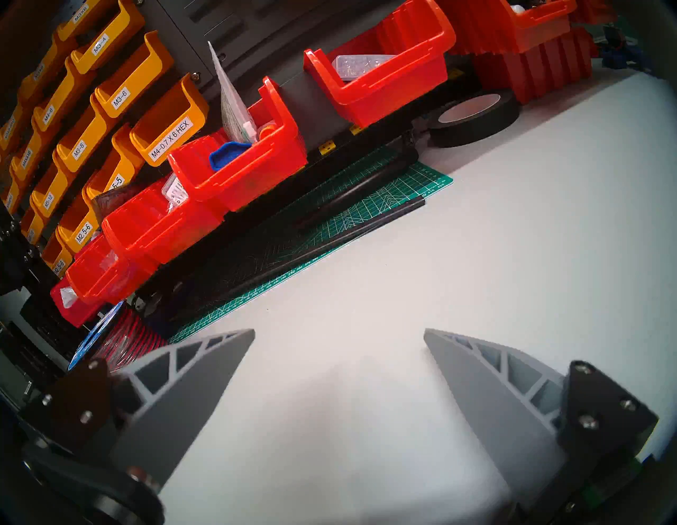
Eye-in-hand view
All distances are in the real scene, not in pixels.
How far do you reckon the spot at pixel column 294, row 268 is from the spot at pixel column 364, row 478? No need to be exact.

8 in

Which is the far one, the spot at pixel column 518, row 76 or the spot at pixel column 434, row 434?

the spot at pixel column 518, row 76

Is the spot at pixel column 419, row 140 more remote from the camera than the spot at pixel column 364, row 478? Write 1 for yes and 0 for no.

1

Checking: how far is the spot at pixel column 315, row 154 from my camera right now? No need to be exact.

17 in

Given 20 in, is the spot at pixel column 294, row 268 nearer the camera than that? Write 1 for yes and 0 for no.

1

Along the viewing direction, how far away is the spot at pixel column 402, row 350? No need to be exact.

5 in

